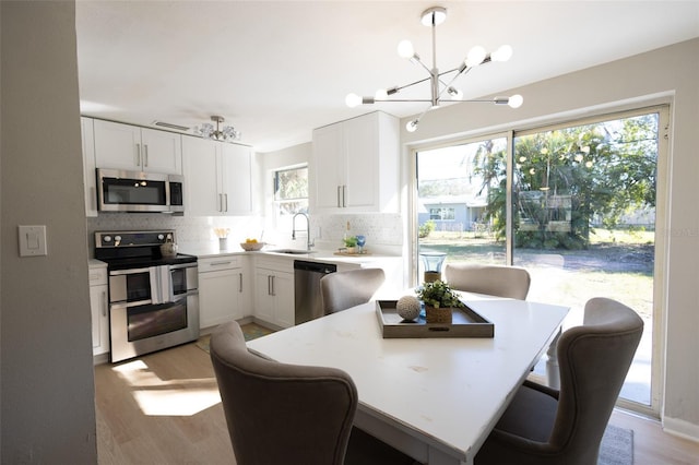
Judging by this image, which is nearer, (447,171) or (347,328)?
(347,328)

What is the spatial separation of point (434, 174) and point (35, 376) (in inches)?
118

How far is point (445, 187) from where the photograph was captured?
3.14 meters

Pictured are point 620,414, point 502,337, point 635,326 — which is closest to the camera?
point 635,326

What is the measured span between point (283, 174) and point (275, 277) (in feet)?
5.48

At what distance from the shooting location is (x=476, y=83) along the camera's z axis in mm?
2465

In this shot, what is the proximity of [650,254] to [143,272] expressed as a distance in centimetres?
390

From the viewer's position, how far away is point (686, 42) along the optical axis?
6.18 ft

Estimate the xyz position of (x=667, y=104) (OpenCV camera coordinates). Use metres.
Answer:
(1.96, -0.79, 2.06)

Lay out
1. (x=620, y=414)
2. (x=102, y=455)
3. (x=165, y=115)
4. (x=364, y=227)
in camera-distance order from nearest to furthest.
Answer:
(x=102, y=455) → (x=620, y=414) → (x=165, y=115) → (x=364, y=227)

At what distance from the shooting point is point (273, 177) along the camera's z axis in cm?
479

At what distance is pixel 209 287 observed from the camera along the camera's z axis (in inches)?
141

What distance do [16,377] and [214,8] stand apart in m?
1.73

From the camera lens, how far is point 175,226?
13.0 feet

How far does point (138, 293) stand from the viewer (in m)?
3.01

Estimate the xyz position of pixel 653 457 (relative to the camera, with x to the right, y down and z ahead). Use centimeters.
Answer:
(161, 119, 177)

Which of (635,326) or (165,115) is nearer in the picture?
(635,326)

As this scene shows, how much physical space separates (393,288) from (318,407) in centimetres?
256

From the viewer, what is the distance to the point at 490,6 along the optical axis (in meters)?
1.58

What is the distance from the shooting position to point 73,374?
1338mm

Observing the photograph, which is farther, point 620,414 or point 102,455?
point 620,414

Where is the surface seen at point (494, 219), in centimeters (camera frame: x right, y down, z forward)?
(122, -11, 282)

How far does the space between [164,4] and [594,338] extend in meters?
2.13
